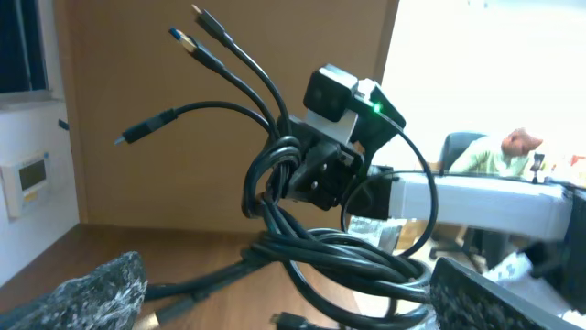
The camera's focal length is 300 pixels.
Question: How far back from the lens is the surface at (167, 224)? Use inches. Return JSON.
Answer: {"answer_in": 37.3}

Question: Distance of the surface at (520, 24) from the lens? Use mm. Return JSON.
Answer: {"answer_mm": 2436}

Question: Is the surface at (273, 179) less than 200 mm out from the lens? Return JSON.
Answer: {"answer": false}

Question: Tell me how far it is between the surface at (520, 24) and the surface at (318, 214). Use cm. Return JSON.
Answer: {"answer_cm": 267.6}

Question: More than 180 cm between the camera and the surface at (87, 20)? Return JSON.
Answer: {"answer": false}

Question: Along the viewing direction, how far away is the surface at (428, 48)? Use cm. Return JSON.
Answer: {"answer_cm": 244.2}

